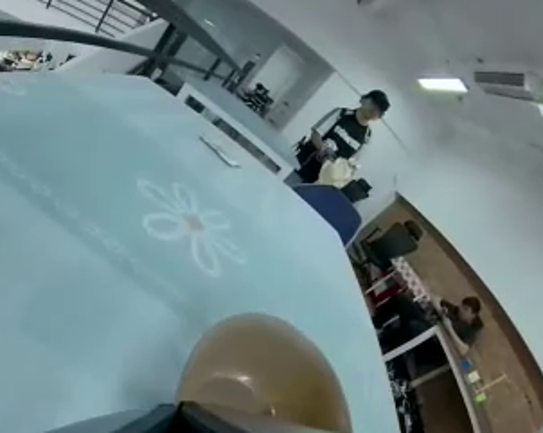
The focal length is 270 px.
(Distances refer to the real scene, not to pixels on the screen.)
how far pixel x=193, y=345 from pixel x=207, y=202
23.0 cm
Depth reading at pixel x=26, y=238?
13.2 cm
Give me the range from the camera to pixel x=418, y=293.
311.7 cm
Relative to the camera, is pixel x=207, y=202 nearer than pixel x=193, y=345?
no
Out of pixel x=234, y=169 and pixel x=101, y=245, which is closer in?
pixel x=101, y=245
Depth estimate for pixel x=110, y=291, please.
15.7 cm
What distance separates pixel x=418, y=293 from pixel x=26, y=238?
362.9 cm
